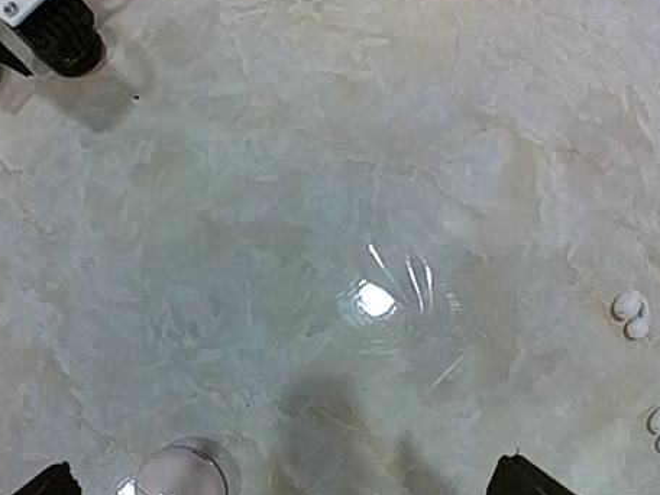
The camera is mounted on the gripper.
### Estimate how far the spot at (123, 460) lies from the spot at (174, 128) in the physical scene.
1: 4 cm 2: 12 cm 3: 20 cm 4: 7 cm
3: 20 cm

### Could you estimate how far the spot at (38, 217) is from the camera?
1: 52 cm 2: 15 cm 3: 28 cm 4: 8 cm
3: 28 cm

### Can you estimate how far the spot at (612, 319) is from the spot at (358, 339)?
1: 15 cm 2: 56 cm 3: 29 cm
1: 15 cm

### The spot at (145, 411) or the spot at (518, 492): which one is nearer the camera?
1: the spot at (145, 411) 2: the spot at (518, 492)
2: the spot at (518, 492)

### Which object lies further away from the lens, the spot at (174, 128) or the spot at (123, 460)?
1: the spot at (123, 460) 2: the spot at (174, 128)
2: the spot at (174, 128)

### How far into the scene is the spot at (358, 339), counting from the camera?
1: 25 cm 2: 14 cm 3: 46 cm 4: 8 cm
1: 25 cm

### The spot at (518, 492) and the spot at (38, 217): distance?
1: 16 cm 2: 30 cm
2: 30 cm

